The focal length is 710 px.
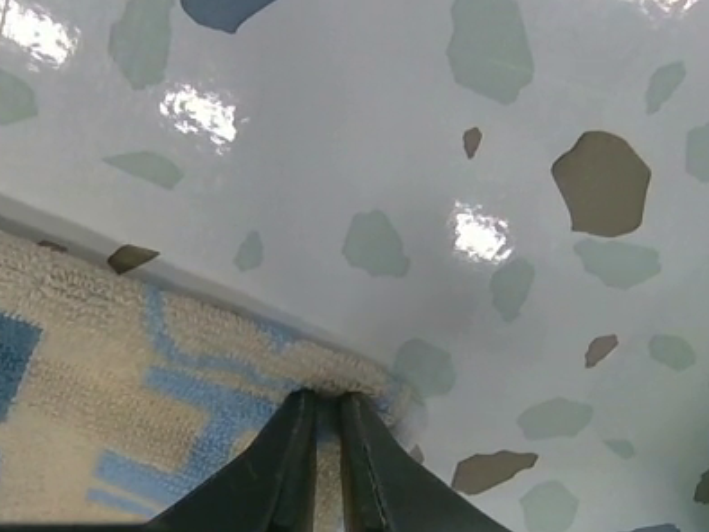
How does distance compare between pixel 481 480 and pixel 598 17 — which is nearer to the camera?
pixel 598 17

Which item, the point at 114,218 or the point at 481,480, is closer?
the point at 114,218

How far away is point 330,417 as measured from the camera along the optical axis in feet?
0.486

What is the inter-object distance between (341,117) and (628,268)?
0.061 m

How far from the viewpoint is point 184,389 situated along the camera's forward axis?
0.474 feet

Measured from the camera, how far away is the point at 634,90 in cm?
11.9

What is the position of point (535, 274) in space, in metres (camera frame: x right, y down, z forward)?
(0.034, 0.002, 0.136)

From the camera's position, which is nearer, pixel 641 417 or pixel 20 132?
pixel 20 132

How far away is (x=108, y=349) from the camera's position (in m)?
0.140

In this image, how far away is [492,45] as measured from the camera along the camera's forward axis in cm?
11.6

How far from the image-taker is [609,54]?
4.59 inches

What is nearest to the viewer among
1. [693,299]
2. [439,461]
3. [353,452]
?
[353,452]

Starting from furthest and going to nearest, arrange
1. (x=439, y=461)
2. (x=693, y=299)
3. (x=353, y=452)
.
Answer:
1. (x=439, y=461)
2. (x=693, y=299)
3. (x=353, y=452)

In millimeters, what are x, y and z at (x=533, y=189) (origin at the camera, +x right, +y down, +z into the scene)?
(32, -13, 128)

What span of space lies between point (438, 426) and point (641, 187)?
0.211 feet

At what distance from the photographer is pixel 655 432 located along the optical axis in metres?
0.155

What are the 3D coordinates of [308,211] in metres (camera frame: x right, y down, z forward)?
(-0.008, -0.010, 0.129)

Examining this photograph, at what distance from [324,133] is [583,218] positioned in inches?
1.94

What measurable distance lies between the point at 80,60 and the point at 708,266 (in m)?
0.118

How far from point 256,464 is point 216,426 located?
0.053 m

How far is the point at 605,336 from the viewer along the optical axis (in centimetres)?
14.3

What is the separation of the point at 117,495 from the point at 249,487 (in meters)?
0.082

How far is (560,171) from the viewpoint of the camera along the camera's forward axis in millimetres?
126
